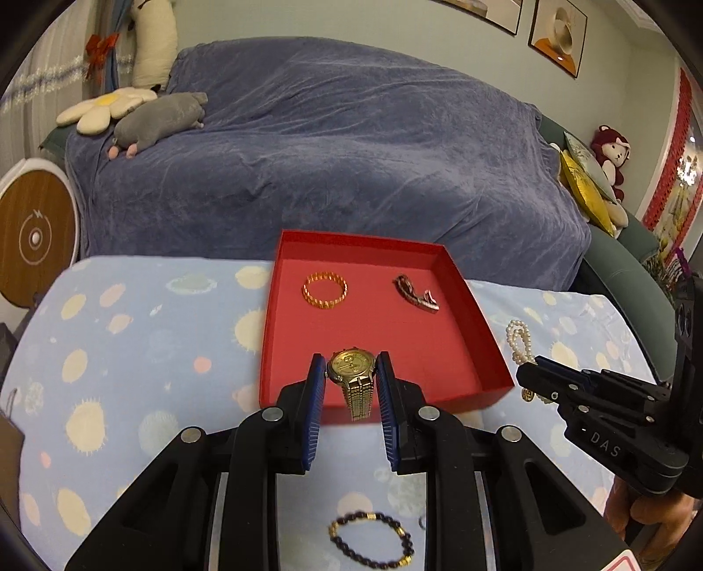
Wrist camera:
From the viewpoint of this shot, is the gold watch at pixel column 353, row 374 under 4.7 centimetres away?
no

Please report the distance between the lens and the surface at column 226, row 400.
22.3 centimetres

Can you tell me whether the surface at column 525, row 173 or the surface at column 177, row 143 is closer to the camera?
the surface at column 177, row 143

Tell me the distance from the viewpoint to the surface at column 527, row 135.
109.1 centimetres

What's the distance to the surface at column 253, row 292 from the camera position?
32.8 centimetres

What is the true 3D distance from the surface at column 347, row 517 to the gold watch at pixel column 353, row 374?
15.6 centimetres

